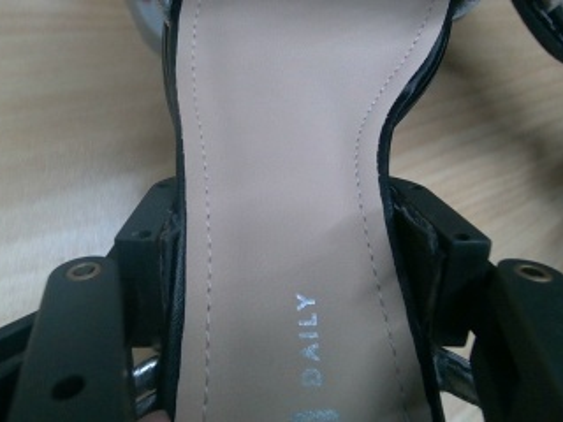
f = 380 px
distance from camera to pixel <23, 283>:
0.128 m
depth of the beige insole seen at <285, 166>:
0.092 m
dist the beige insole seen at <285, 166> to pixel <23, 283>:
0.104 m
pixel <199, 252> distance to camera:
0.083 m
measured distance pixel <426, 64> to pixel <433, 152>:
0.131 m
